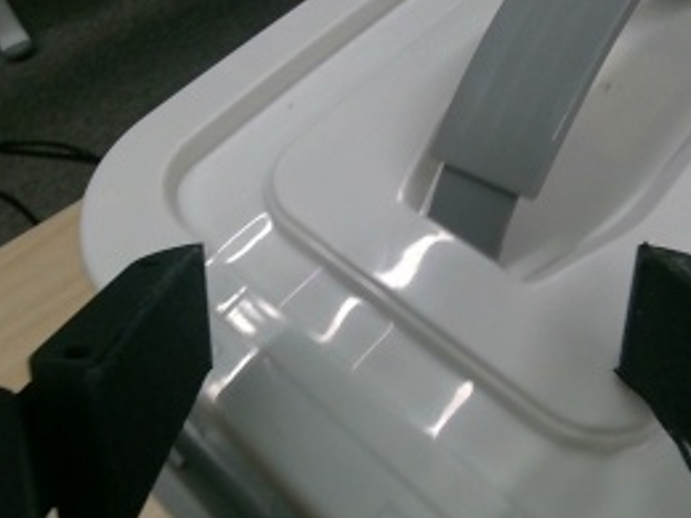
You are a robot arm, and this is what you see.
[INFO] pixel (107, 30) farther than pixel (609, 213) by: 50 in
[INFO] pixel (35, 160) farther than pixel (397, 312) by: 43 in
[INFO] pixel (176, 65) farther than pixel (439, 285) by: 47 in
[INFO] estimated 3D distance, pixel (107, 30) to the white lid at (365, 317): 60 in
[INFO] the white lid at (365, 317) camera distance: 6 in
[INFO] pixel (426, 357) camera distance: 5 in
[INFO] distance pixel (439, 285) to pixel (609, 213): 2 in
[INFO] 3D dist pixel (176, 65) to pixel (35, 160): 15 in
